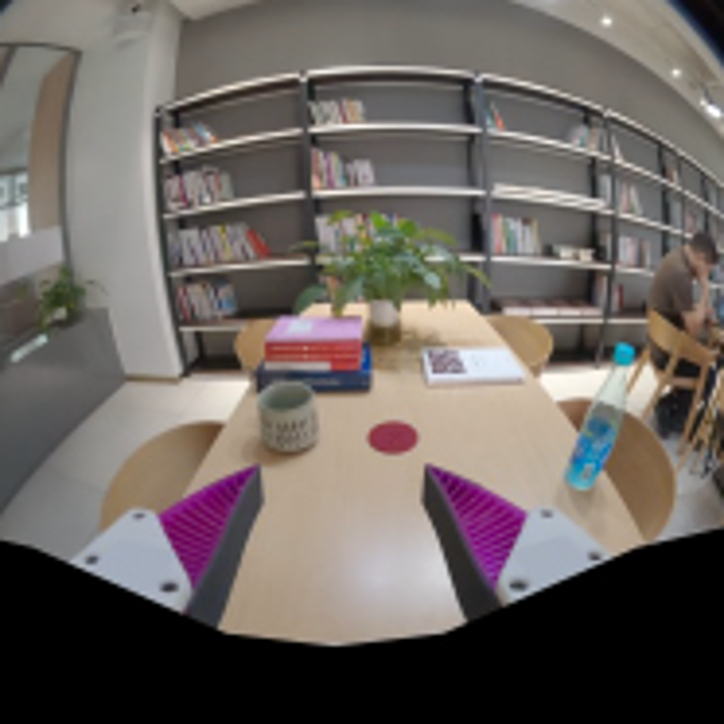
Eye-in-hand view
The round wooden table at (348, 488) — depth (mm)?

approximately 481 millimetres

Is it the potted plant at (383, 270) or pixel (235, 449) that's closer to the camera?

pixel (235, 449)

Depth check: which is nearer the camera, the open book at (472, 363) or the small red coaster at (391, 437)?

the small red coaster

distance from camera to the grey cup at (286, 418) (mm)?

approximately 514 millimetres

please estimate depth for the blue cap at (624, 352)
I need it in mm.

approximately 345 millimetres

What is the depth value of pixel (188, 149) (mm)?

approximately 1721 millimetres

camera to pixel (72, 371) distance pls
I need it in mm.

approximately 1642 millimetres

